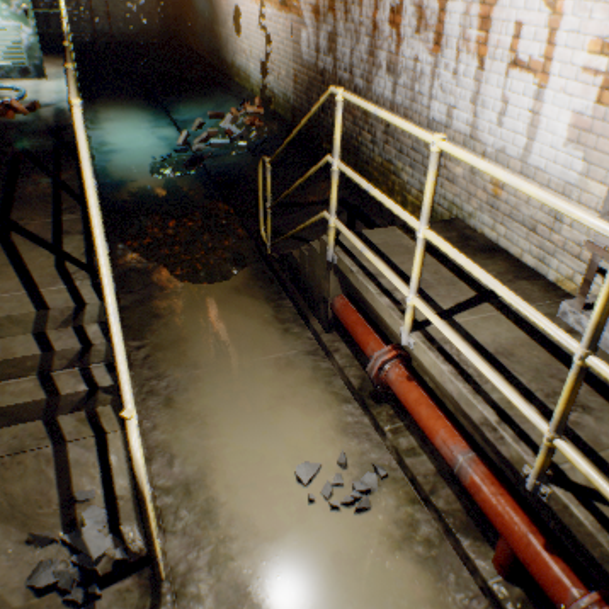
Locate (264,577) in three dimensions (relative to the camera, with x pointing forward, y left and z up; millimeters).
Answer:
(3120, 229, -1585)

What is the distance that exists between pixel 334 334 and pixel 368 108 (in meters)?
2.13

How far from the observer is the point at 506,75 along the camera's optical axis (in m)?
4.26

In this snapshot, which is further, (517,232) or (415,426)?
(517,232)

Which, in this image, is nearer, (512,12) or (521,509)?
(521,509)

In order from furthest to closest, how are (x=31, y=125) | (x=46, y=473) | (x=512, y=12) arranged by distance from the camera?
(x=31, y=125) → (x=512, y=12) → (x=46, y=473)

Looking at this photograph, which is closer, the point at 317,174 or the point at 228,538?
the point at 228,538

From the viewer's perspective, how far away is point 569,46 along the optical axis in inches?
144

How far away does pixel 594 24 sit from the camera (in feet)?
11.3

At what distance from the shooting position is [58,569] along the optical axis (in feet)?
9.42

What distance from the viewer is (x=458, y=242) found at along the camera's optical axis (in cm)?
471

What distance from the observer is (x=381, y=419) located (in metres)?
4.07

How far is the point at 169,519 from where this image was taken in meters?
3.43

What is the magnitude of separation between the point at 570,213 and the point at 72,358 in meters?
3.06

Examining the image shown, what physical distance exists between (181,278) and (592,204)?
406 centimetres

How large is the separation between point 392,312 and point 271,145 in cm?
604

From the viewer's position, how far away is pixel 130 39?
16.2 m

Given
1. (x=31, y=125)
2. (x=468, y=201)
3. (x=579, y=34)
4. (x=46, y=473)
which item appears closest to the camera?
(x=46, y=473)

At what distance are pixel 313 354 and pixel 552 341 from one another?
2.10 m

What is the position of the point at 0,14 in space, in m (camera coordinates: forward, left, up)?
(9.36, 5.11, 4.87)

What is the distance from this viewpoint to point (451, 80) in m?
4.91

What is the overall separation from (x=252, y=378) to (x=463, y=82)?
3144mm

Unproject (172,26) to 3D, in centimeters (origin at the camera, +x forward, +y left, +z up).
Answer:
(1631, 387, 818)
